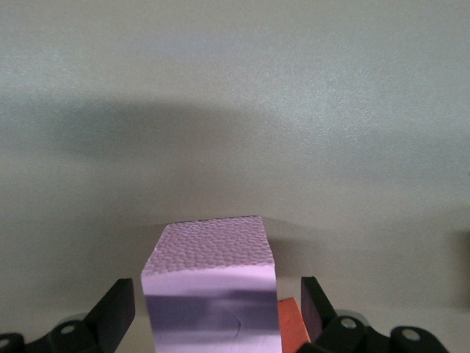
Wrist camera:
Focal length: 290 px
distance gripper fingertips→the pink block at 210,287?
roughly 1.7 inches
